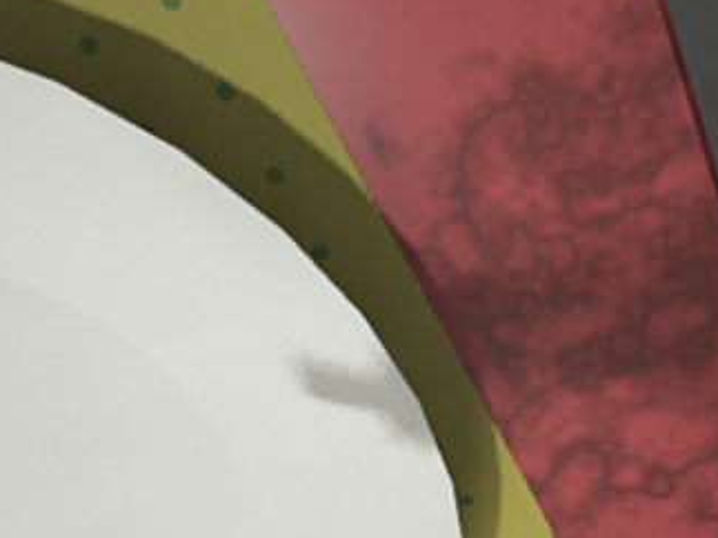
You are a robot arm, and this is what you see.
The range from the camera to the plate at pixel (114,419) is 178 millimeters.
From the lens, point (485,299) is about 162 millimeters away.
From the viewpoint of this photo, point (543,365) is 168 millimeters away.
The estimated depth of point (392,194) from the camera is 155 millimeters.
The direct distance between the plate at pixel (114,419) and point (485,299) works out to 89 millimeters.
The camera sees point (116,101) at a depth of 152 millimeters.
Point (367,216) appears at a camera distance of 157 millimeters.
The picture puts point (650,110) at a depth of 143 millimeters.
